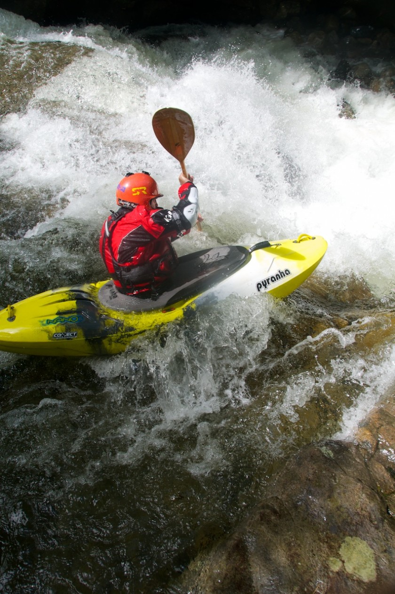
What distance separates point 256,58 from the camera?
27.7ft

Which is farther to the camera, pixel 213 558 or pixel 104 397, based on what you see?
pixel 104 397

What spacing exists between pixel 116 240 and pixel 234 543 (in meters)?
2.30

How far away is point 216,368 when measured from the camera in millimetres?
3311

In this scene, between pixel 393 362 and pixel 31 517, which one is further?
pixel 393 362

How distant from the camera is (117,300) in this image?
3404 mm

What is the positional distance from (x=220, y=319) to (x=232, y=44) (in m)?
8.38

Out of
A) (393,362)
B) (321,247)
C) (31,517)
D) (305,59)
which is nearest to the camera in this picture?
(31,517)

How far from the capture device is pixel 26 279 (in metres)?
4.26

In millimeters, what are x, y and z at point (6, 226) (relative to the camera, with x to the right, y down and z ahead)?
(-2567, -950, 4895)

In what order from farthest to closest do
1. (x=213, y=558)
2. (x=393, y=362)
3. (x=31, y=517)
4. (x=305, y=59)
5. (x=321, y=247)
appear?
(x=305, y=59), (x=321, y=247), (x=393, y=362), (x=31, y=517), (x=213, y=558)

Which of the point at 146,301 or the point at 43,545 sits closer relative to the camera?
the point at 43,545

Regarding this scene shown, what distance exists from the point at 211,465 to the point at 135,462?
55 cm

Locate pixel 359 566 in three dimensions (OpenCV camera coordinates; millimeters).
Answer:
(765, 1278, 1727)

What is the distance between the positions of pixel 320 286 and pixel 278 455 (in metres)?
2.53

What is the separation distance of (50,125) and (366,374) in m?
6.18

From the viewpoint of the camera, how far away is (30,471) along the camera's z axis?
2.54 meters

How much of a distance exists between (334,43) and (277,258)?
8.10 m

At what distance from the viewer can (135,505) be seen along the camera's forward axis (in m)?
2.35

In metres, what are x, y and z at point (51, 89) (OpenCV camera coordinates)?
(-2.63, -3.76, 6.59)

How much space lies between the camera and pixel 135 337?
3340 mm

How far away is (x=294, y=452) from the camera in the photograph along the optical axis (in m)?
2.48

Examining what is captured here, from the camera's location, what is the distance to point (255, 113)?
673cm
